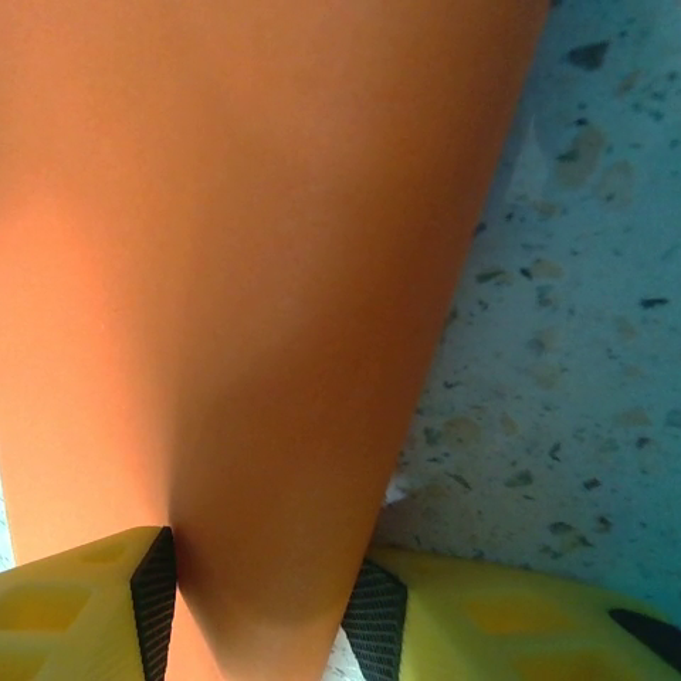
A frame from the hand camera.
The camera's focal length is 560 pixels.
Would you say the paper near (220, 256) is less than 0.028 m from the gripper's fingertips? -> No
